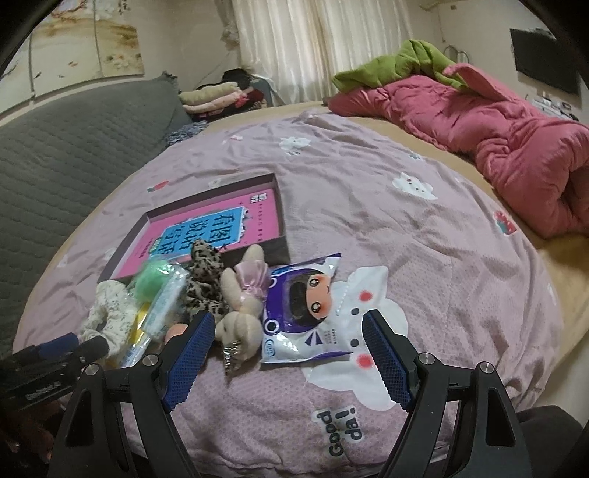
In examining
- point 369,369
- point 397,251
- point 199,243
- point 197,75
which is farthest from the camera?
point 197,75

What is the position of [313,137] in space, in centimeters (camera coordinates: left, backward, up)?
(-6.9, -62.6, 34.8)

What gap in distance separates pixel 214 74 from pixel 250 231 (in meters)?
2.751

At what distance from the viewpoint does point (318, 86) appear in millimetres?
2194

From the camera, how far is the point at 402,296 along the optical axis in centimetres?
20.9

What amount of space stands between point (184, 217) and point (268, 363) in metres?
0.347

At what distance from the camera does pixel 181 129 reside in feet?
4.241

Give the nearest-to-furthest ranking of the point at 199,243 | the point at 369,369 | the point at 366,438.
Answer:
the point at 366,438, the point at 369,369, the point at 199,243

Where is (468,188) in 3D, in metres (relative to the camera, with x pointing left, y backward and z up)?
(-0.335, -0.319, 0.121)

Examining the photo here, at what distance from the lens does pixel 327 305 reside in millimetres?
179

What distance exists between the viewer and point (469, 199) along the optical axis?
294 mm

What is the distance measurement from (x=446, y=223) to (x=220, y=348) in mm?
326

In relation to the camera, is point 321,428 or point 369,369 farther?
point 369,369

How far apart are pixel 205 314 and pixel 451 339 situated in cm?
20.5

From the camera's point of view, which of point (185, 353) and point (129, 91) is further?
point (129, 91)

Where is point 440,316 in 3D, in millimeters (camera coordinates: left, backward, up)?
(-147, -182, -63)

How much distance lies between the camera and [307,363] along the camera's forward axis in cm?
17.5

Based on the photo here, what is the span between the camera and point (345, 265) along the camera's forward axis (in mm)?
246

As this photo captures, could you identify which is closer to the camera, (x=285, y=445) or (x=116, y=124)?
(x=285, y=445)

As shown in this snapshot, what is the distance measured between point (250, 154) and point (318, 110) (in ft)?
2.482

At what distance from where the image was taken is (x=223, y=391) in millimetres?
161

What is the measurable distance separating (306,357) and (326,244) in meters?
0.150

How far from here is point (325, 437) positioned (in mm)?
127
